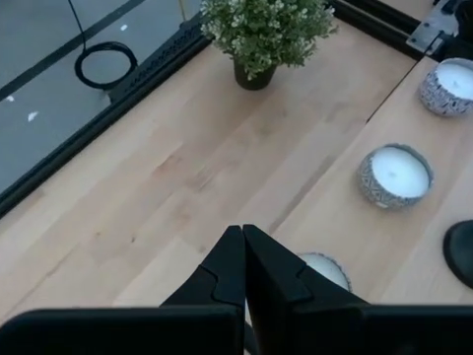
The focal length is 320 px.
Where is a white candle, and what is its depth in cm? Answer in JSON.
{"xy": [399, 171], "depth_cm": 30.2}
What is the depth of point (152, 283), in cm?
42.6
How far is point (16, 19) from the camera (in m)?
1.82
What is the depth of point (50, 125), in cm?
152.5
